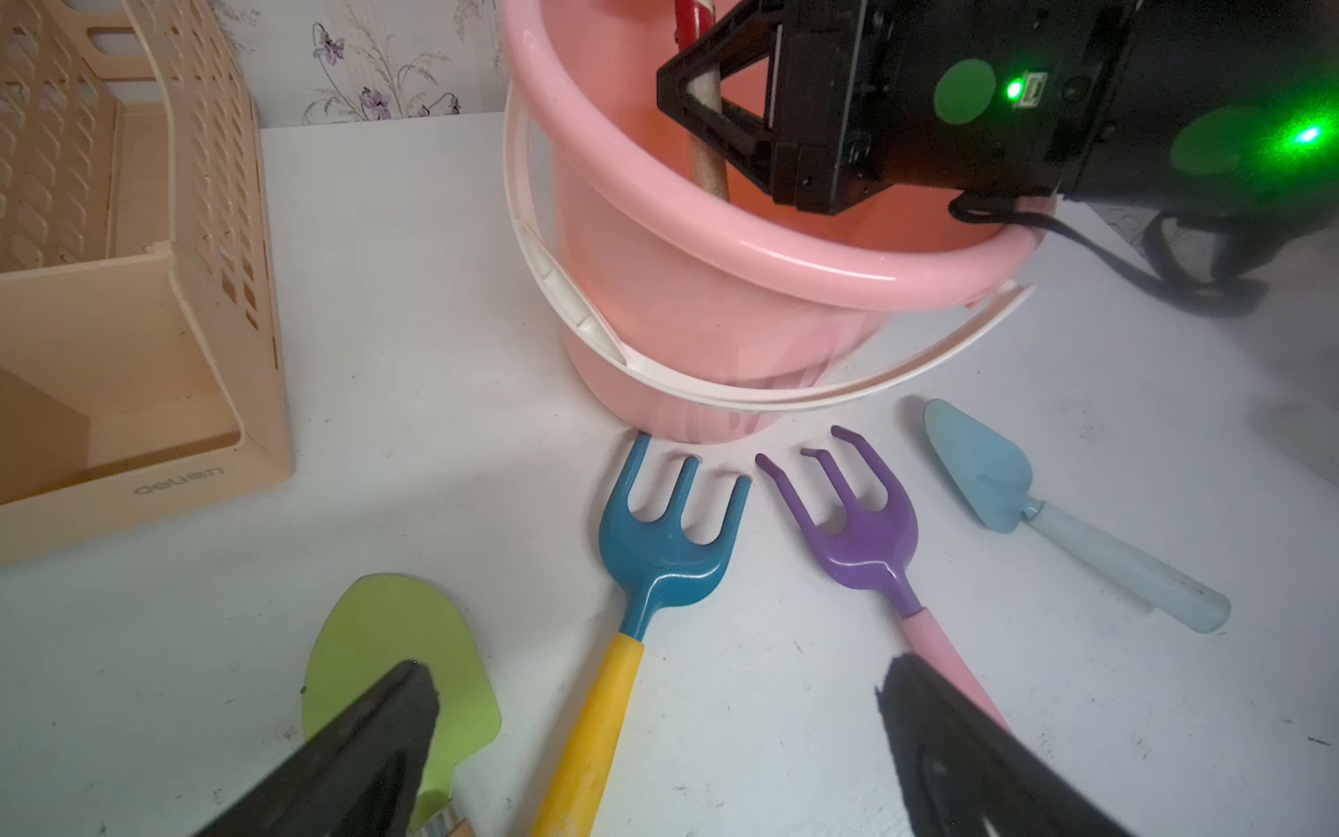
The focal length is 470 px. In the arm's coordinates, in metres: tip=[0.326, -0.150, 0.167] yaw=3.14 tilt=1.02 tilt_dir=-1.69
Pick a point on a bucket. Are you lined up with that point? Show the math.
Bucket: pixel (713, 300)
Spot straight below the gripper: (604, 698)
Error right in the image ~ 0.021 m
Error up in the image ~ 0.110 m
Image right, in the arm's axes = (cos(yaw), sin(yaw)) = (cos(3.14), sin(3.14)) = (-1.000, 0.002)
Image up, in the arm's axes = (-sin(yaw), cos(yaw)) = (-0.002, -1.000)
Move = error right * image right + error up * image up = 0.021 * (-1.000, 0.002) + 0.110 * (-0.002, -1.000) = (-0.021, -0.110) m
Target = tip + move = (0.326, -0.150) + (-0.021, -0.110) = (0.305, -0.260) m
Distance to move = sqrt((-0.021)**2 + (-0.110)**2) = 0.112 m
Lined up (within 0.02 m)? 0.112 >= 0.02, so no
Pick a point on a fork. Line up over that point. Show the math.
Fork: pixel (867, 553)
Spot straight below the gripper: (604, 698)
Error right in the image ~ 0.147 m
Error up in the image ~ 0.068 m
Image right, in the arm's axes = (cos(yaw), sin(yaw)) = (cos(3.14), sin(3.14)) = (-1.000, 0.002)
Image up, in the arm's axes = (-sin(yaw), cos(yaw)) = (-0.002, -1.000)
Move = error right * image right + error up * image up = 0.147 * (-1.000, 0.002) + 0.068 * (-0.002, -1.000) = (-0.147, -0.068) m
Target = tip + move = (0.326, -0.150) + (-0.147, -0.068) = (0.179, -0.218) m
Distance to move = sqrt((-0.147)**2 + (-0.068)**2) = 0.162 m
Lined up before moving (within 0.02 m)? 0.162 >= 0.02, so no
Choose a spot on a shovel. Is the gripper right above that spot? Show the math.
Shovel: pixel (987, 466)
Spot straight below the gripper: (604, 698)
Error right in the image ~ 0.258 m
Error up in the image ~ 0.131 m
Image right, in the arm's axes = (cos(yaw), sin(yaw)) = (cos(3.14), sin(3.14)) = (-1.000, 0.002)
Image up, in the arm's axes = (-sin(yaw), cos(yaw)) = (-0.002, -1.000)
Move = error right * image right + error up * image up = 0.258 * (-1.000, 0.002) + 0.131 * (-0.002, -1.000) = (-0.258, -0.130) m
Target = tip + move = (0.326, -0.150) + (-0.258, -0.130) = (0.068, -0.280) m
Distance to move = sqrt((-0.258)**2 + (-0.130)**2) = 0.289 m
Lined up (within 0.02 m)? 0.289 >= 0.02, so no
